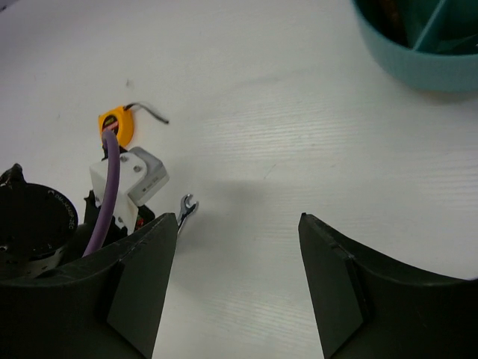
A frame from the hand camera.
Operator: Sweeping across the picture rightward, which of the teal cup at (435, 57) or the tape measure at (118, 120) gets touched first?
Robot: The tape measure.
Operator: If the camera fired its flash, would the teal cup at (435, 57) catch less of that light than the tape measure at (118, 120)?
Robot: No.
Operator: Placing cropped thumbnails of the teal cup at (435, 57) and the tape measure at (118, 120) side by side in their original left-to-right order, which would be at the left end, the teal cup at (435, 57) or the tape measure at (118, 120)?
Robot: The tape measure.
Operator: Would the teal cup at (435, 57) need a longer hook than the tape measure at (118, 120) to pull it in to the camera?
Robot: No.
